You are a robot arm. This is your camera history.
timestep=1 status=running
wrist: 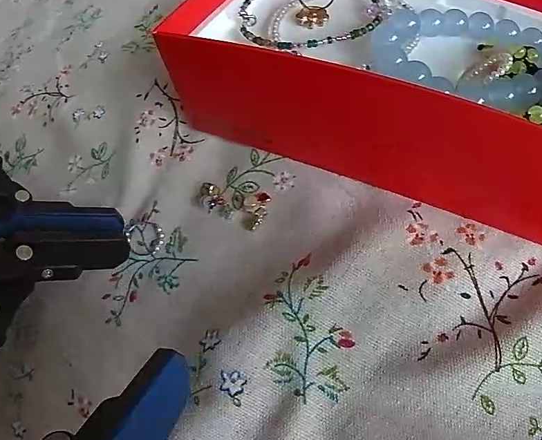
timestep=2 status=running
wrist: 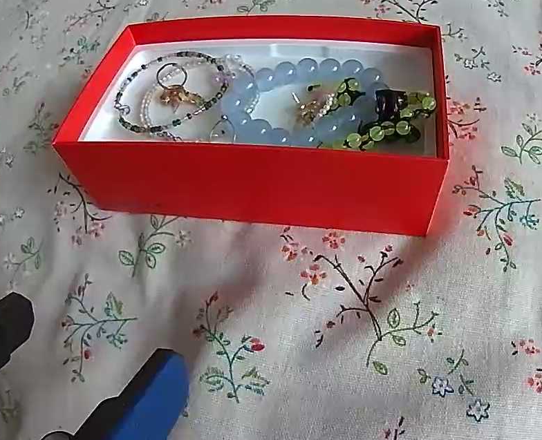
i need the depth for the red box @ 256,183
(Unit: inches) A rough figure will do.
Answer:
7 inches
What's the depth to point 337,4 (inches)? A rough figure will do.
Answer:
11 inches
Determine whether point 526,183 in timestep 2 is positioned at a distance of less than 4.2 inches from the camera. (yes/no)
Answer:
no
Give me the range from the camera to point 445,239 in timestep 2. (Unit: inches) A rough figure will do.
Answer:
7 inches
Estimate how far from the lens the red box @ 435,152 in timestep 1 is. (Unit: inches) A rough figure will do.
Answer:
5 inches
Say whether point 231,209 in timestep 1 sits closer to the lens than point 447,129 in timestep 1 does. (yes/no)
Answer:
no
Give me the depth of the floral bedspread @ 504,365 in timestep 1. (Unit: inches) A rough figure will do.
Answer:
5 inches
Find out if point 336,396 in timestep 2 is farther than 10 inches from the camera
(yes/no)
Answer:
no
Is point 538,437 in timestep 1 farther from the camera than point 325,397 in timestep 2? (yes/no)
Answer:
no
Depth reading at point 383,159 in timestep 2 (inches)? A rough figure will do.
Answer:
6 inches
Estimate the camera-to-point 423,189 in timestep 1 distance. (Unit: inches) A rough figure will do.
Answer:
6 inches
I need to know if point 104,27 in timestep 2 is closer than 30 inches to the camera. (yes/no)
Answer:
yes
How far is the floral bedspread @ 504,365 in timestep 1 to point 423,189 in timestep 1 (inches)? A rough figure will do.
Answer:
3 inches
